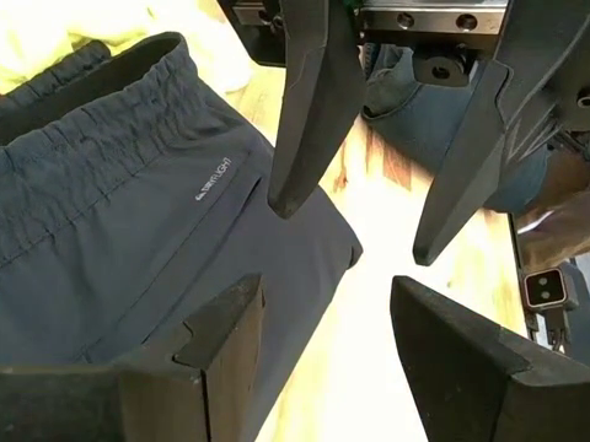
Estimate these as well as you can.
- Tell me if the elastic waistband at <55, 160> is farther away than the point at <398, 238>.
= no
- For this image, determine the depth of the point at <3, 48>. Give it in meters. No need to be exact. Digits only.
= 0.21
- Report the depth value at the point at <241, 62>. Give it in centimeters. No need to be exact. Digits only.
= 38
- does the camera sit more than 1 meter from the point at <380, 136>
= no
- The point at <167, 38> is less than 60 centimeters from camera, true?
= yes
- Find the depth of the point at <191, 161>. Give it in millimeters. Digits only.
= 259
